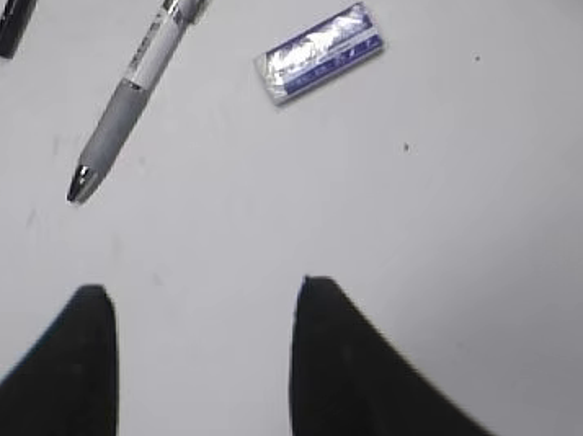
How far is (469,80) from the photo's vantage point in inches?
12.73

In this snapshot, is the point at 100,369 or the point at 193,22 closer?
the point at 100,369

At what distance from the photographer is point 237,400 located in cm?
32.2

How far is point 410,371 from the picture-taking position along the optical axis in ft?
0.313

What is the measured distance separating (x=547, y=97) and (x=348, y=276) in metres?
0.104

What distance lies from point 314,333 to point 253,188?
22.4 centimetres

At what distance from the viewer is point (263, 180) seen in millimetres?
324

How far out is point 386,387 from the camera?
0.297 feet

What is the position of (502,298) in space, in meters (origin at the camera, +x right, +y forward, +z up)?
(0.080, 0.319, -0.030)

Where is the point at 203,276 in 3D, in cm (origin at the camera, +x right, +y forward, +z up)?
(-3.6, 32.4, -2.4)

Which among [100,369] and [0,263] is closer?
[100,369]

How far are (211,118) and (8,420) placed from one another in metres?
0.254

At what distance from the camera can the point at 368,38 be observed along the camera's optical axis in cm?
31.5

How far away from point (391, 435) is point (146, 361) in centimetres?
25.5

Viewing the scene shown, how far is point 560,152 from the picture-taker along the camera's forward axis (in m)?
0.320

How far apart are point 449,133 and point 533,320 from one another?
0.078m

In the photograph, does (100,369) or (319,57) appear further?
(319,57)

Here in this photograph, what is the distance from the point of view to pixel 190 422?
0.323 metres

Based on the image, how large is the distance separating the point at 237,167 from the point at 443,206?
8.2 cm

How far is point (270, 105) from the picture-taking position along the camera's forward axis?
0.326 meters

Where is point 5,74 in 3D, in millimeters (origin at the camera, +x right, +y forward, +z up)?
(-122, 331, 61)
